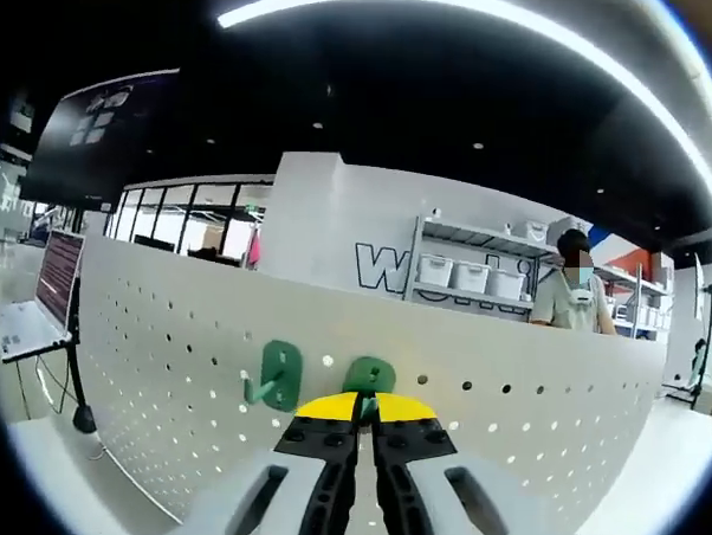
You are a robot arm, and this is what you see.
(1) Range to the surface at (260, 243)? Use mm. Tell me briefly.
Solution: The depth of the surface at (260, 243) is 2630 millimeters.
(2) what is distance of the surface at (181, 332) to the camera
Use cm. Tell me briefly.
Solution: Measured from the camera, the surface at (181, 332) is 14.2 centimeters away.
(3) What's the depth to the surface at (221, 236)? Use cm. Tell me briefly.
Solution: The range from the camera to the surface at (221, 236) is 349.9 centimeters.
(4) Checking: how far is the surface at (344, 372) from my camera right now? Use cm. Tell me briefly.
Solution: From the viewpoint of this photo, the surface at (344, 372) is 12.3 centimeters away.
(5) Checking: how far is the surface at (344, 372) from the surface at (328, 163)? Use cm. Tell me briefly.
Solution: From the surface at (344, 372) to the surface at (328, 163) it is 286.0 centimeters.
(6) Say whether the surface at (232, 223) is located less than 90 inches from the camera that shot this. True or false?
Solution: False
